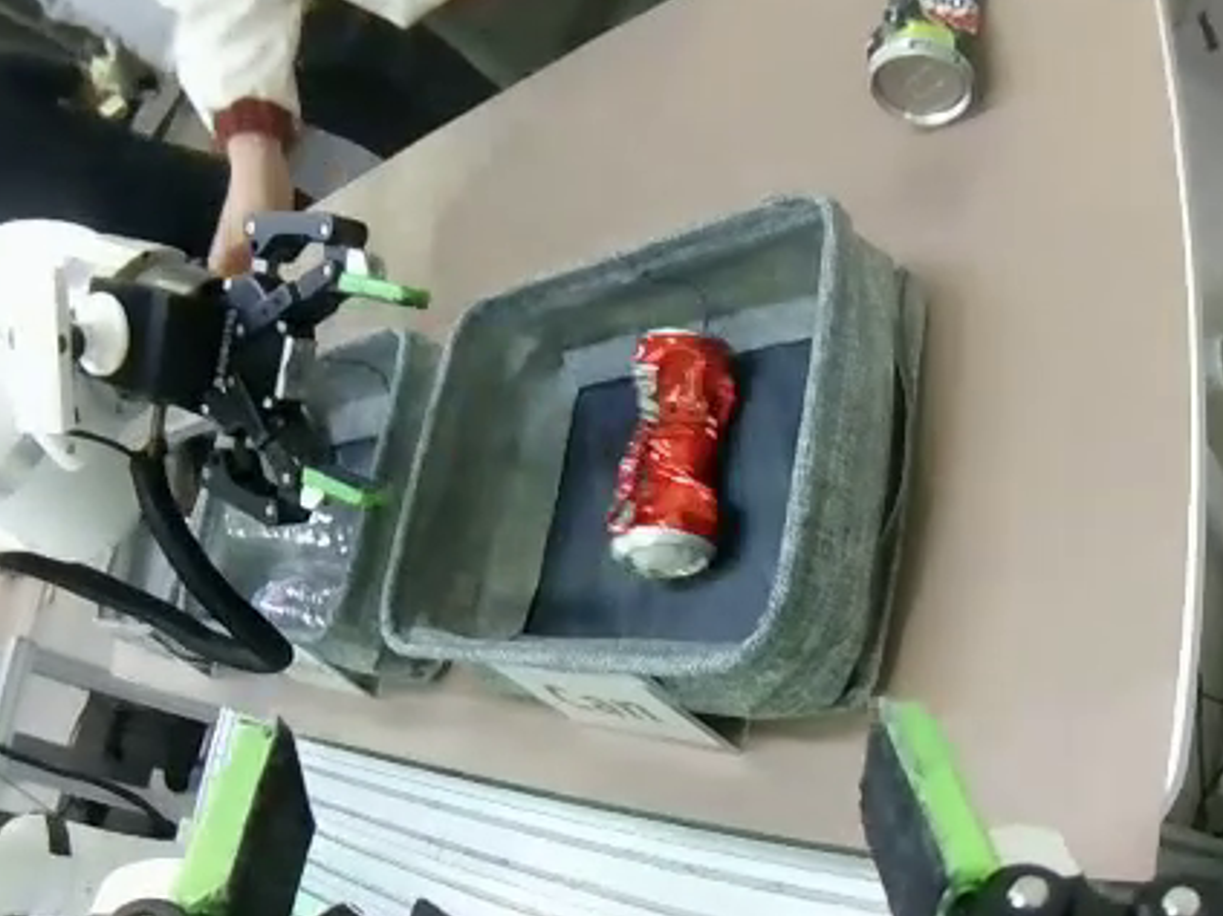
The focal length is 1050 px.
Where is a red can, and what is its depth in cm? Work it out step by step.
Location: (669, 452)
Opposite edges: (655, 576), (692, 330)
Size in the image = sqrt((692 - 655)^2 + (576 - 330)^2) = 249 px
Real size ≈ 12.6 cm
Distance from the camera = focal length * real size / size in the image = 1050 * 12.6 / 249 = 53.1 cm
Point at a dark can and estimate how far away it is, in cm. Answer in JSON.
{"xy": [929, 21], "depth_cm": 50.0}
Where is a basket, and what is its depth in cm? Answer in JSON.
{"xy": [863, 446], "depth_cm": 42.0}
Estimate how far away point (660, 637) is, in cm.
53.2
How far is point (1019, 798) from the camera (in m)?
0.37
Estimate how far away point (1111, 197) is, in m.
0.43
